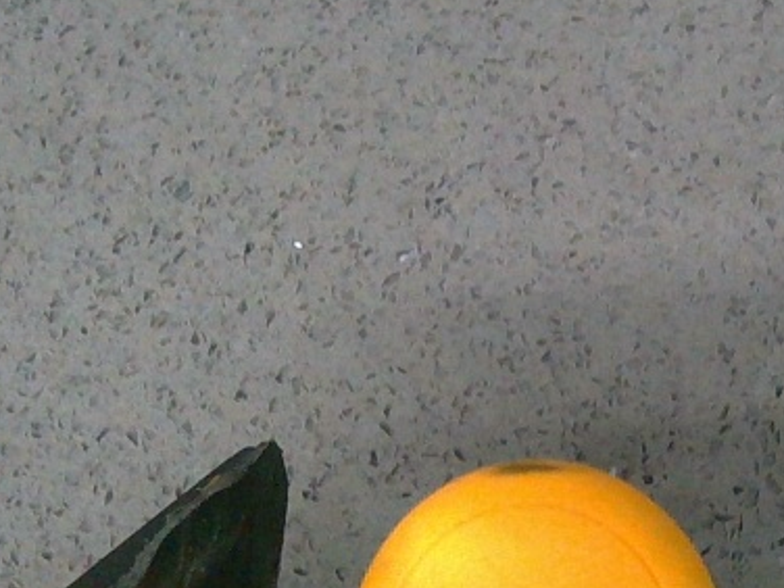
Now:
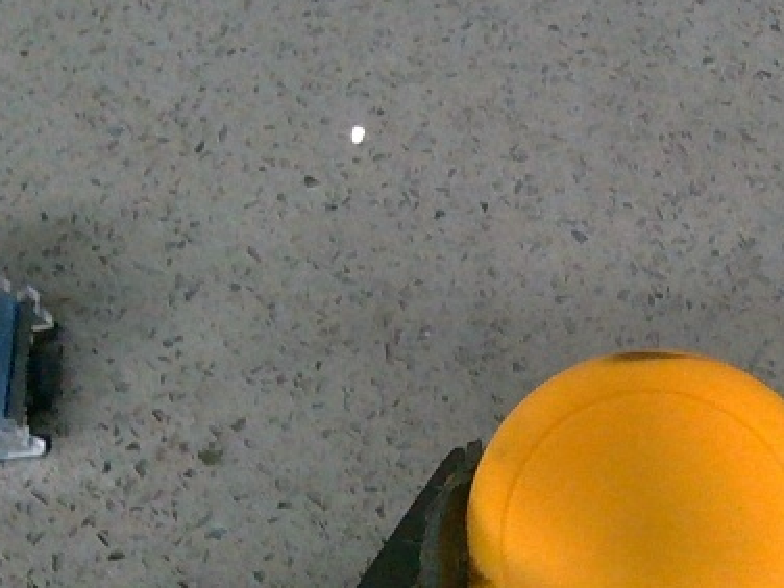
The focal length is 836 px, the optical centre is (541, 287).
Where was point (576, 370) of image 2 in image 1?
moved
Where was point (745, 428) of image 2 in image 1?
moved
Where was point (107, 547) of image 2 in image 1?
out of view
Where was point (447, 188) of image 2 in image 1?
out of view
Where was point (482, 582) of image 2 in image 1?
on the gripper
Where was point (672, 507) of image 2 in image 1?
moved
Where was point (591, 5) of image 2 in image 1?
out of view
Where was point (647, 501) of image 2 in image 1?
moved
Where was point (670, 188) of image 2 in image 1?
out of view
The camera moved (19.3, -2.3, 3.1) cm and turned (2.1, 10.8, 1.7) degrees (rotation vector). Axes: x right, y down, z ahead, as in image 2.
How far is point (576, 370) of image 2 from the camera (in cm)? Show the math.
In image 1: it moved, so can't triangulate
Estimated depth ~ 8.8 cm
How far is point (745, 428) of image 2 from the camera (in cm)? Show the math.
In image 1: it moved, so can't triangulate
Estimated depth ~ 8.3 cm
